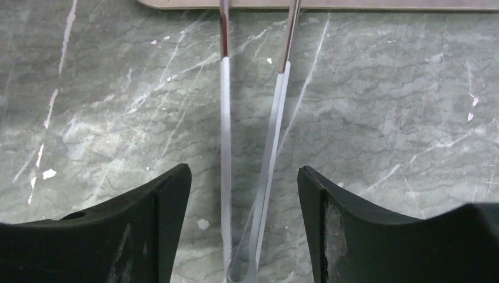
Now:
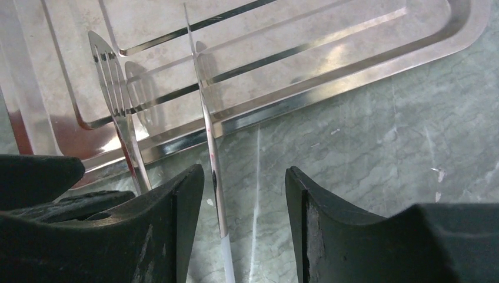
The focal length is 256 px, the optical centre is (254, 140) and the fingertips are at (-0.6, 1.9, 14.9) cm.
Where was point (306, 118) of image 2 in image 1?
[369, 24]
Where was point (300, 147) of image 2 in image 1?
[359, 43]
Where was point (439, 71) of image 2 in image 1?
[485, 26]
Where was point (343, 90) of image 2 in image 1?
[407, 7]
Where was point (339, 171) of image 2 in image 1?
[388, 71]
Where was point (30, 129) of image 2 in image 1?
out of view
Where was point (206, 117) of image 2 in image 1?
out of view
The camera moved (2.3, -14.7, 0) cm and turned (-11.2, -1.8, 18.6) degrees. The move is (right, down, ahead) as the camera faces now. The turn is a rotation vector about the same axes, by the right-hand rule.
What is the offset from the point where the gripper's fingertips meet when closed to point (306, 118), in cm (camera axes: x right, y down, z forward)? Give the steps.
Same point in image 1: (369, 24)
Lens distortion: small
Without the rotation = (369, 24) rotated by (11.2, 1.8, -18.6) degrees = (337, -83)
Disparity in y = -83 − 118 = -201 px
Pixels from centre = -83 − 140 = -223 px
Depth = (focal length × move down − pixels from centre × move ahead) / disparity = (256 × (-14.7) − (-223) × 0) / (-201) = (-3763.2 − 0) / (-201) = -3763.2 / (-201) = 18.7 cm
Right of the camera = (x − centre x) × depth / focal length = (306 − 254) × 18.7 / 256 = 3.8 cm
Down from the camera = (y − centre y) × depth / focal length = (118 − 140) × 18.7 / 256 = -1.6 cm
Offset = (right, down, depth) − fingertips = (3.8, -1.6, 18.7) − (-0.6, 1.9, 14.9) = (4.4, -3.5, 3.8) cm
If I closed now, would that point be between the fingertips? no
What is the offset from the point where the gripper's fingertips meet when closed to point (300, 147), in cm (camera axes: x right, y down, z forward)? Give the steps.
Same point in image 1: (359, 43)
Lens distortion: small
Without the rotation = (359, 43) rotated by (11.2, 1.8, -18.6) degrees = (331, -56)
Disparity in y = -56 − 147 = -203 px
Pixels from centre = -56 − 140 = -196 px
Depth = (focal length × move down − pixels from centre × move ahead) / disparity = (256 × (-14.7) − (-196) × 0) / (-203) = (-3763.2 − 0) / (-203) = -3763.2 / (-203) = 18.5 cm
Right of the camera = (x − centre x) × depth / focal length = (300 − 254) × 18.5 / 256 = 3.3 cm
Down from the camera = (y − centre y) × depth / focal length = (147 − 140) × 18.5 / 256 = 0.5 cm
Offset = (right, down, depth) − fingertips = (3.3, 0.5, 18.5) − (-0.6, 1.9, 14.9) = (3.9, -1.4, 3.6) cm
If I closed now, would that point be between the fingertips? no
